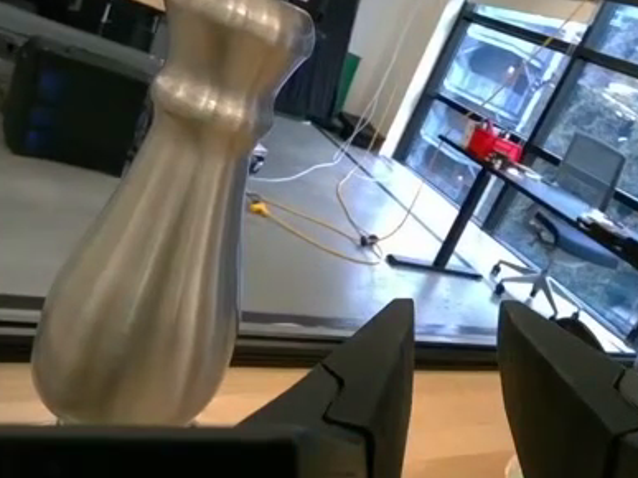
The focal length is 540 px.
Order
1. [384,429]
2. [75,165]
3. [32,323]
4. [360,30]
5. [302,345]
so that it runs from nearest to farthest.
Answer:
[384,429]
[32,323]
[302,345]
[75,165]
[360,30]

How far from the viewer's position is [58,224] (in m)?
2.182

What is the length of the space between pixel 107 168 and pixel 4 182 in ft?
1.666

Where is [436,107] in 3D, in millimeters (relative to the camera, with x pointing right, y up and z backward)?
(1119, 1248, -4952)

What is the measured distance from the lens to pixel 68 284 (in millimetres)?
171

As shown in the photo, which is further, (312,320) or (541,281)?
(541,281)

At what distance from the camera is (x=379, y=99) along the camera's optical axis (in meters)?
5.461

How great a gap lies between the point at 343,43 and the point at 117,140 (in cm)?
306.2

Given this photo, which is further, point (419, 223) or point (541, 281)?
point (419, 223)

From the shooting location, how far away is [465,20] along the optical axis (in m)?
4.822

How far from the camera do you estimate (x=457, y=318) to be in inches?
109.30

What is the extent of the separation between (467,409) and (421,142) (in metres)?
4.789

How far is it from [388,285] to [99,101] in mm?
1625

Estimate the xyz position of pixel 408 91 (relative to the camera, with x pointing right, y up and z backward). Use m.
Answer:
(0.885, 1.454, -5.165)

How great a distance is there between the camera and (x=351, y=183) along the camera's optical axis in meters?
4.161

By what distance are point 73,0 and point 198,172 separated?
9.959ft

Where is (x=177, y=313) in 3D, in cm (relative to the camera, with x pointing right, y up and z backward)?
(-4.2, -2.3, -17.3)

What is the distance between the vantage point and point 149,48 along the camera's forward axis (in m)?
2.808

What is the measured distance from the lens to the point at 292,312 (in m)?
2.222

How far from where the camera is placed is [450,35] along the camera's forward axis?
496.3cm

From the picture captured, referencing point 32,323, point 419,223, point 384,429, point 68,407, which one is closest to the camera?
point 384,429

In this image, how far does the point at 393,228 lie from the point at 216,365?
3455 millimetres

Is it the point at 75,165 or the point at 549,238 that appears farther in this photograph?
the point at 549,238
